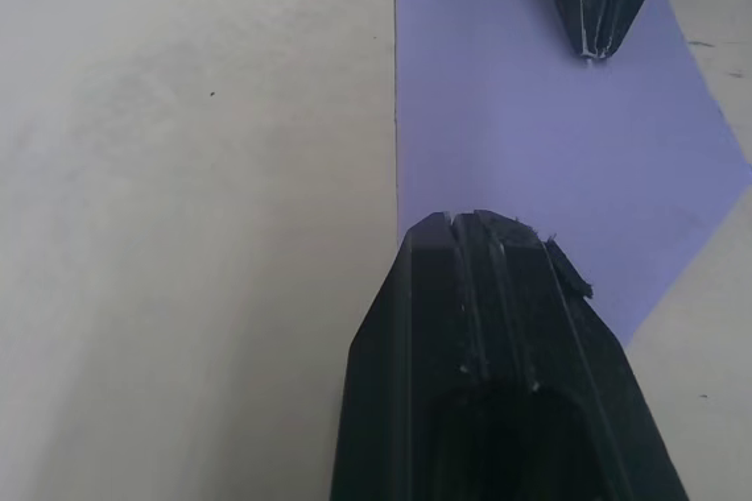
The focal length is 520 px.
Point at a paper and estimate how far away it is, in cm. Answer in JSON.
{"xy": [614, 154], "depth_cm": 10.8}
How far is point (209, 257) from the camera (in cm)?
9.8
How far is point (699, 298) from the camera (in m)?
0.089
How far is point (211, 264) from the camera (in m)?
0.098
